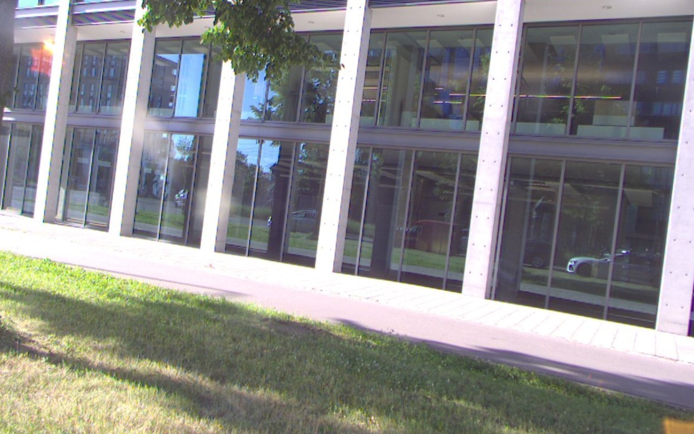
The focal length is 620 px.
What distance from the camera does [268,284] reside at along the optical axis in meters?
12.3

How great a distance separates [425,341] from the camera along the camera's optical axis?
8.57 metres

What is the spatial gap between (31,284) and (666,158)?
13.0 meters

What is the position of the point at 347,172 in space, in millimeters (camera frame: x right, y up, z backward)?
(-23, 1098, -15586)

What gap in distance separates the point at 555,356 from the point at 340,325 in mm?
2963

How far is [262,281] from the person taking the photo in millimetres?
12518

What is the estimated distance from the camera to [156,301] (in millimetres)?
8515

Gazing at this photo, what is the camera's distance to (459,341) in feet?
29.4

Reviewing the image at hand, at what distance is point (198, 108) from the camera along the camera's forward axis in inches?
868

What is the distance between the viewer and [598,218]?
1489cm

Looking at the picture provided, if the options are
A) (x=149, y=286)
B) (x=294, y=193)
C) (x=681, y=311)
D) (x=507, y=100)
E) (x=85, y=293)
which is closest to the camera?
(x=85, y=293)

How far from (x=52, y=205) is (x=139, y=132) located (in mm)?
4587

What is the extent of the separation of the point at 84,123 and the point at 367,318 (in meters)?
16.7

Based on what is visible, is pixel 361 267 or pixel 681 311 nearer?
pixel 681 311

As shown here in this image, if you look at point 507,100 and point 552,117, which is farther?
point 552,117

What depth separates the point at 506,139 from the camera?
14059mm

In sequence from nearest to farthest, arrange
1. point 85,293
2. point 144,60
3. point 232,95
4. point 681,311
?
point 85,293 < point 681,311 < point 232,95 < point 144,60

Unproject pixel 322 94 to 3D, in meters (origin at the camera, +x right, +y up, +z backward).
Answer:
(-1.30, 5.86, -30.60)

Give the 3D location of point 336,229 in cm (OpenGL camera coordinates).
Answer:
(-30, -31, -1548)

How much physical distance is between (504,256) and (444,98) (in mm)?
4420

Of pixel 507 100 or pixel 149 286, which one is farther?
pixel 507 100

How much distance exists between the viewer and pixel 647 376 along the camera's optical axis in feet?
27.2

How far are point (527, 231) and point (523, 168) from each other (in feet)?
7.65
